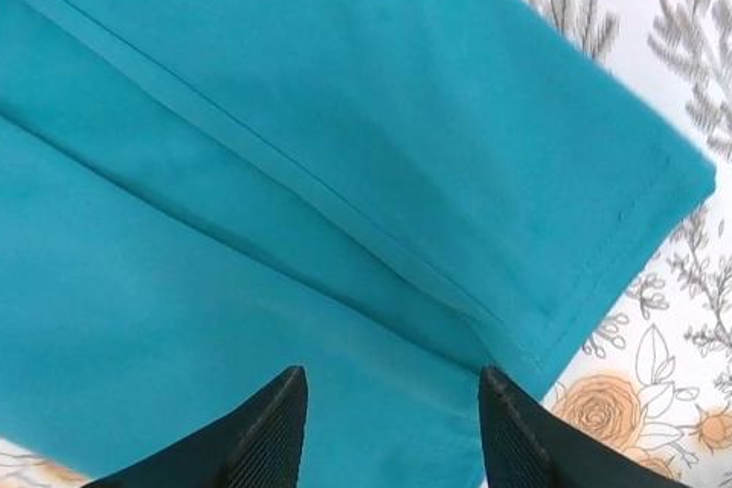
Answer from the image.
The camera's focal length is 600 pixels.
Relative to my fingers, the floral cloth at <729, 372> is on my right.
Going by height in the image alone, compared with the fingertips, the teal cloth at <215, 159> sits higher.
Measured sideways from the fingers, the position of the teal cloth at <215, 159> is 60 millimetres left.
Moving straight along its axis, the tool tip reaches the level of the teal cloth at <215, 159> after 86 millimetres.
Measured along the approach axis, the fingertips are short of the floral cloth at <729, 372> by 56 millimetres.
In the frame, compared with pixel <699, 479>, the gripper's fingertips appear higher.
